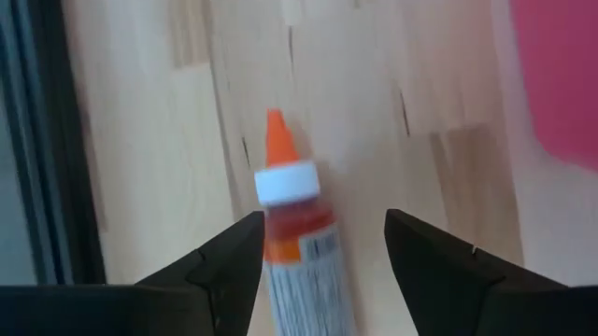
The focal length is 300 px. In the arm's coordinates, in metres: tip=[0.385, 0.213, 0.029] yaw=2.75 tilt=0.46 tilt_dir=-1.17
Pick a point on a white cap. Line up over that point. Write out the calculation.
White cap: pixel (287, 183)
Where the gripper would land: (348, 208)
Offset right in the picture ≈ -0.020 m
Offset up in the picture ≈ 0.014 m
Picture right, in the arm's axes = (cos(yaw), sin(yaw)) = (cos(2.75), sin(2.75)) = (-0.924, 0.382)
Picture up, in the arm's axes = (-sin(yaw), cos(yaw)) = (-0.382, -0.924)
Move = offset right * picture right + offset up * picture up = -0.020 * (-0.924, 0.382) + 0.014 * (-0.382, -0.924) = (0.013, -0.021) m
Target = tip + move = (0.385, 0.213) + (0.013, -0.021) = (0.398, 0.192) m
Distance to move = sqrt(0.013^2 + (-0.021)^2) = 0.025 m
Lined up before moving (within 0.02 m)? 0.025 >= 0.02, so no
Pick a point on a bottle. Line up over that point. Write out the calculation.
Bottle: pixel (310, 299)
Where the gripper would land: (348, 208)
Offset right in the picture ≈ -0.010 m
Offset up in the picture ≈ -0.033 m
Picture right, in the arm's axes = (cos(yaw), sin(yaw)) = (cos(2.75), sin(2.75)) = (-0.924, 0.382)
Picture up, in the arm's axes = (-sin(yaw), cos(yaw)) = (-0.382, -0.924)
Move = offset right * picture right + offset up * picture up = -0.010 * (-0.924, 0.382) + (-0.033) * (-0.382, -0.924) = (0.022, 0.027) m
Target = tip + move = (0.385, 0.213) + (0.022, 0.027) = (0.407, 0.240) m
Distance to move = sqrt(0.022^2 + 0.027^2) = 0.035 m
Lined up before moving (within 0.02 m)? 0.035 >= 0.02, so no
